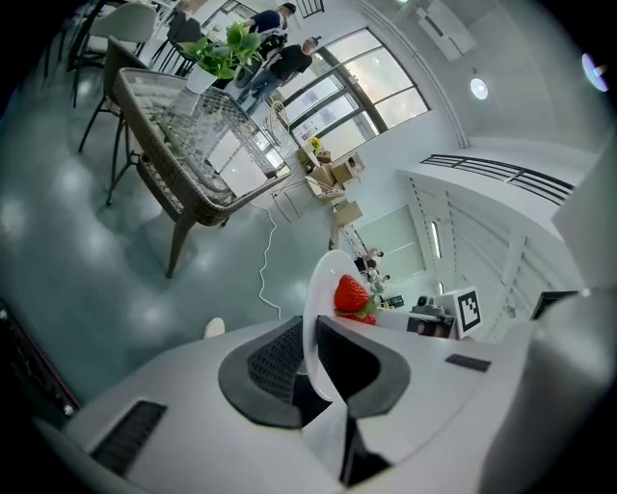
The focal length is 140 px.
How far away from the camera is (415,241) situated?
477.4 centimetres

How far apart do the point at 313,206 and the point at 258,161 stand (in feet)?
8.18

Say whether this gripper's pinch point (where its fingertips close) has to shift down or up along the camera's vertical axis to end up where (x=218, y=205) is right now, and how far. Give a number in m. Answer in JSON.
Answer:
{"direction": "up", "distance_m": 0.140}

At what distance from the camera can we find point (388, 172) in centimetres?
381.6

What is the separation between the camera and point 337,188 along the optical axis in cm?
367.6

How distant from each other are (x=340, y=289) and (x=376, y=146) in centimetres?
491.5

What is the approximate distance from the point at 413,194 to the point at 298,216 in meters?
4.07

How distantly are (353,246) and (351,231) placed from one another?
0.56 m

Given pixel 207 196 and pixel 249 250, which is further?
pixel 249 250

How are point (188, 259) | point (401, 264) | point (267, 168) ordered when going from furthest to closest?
1. point (401, 264)
2. point (188, 259)
3. point (267, 168)

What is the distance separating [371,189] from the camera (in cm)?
419.1

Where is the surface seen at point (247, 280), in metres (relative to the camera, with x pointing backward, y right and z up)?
(-0.986, -0.454, -0.246)

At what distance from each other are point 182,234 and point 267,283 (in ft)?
2.57

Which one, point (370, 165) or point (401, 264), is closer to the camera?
point (370, 165)

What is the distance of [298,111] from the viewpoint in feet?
11.38

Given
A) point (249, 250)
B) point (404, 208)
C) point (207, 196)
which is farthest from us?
point (404, 208)

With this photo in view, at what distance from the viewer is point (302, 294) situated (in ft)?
4.77

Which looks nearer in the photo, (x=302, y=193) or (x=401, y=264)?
(x=302, y=193)

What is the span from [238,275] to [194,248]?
0.34 metres

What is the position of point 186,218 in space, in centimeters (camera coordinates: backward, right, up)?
(-36.9, -38.5, 8.6)

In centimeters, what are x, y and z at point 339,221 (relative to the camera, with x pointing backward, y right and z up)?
(-470.2, 96.2, 81.2)

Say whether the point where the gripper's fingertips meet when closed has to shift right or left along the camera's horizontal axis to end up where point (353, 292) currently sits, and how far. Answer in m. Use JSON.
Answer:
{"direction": "right", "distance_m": 0.032}

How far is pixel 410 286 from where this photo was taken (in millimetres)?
5391

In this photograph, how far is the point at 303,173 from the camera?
3.39m

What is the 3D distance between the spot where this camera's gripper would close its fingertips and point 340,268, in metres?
0.05

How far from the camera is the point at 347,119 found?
3436mm

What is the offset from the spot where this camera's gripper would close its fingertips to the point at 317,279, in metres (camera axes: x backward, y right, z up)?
(-0.006, -0.002, 0.027)
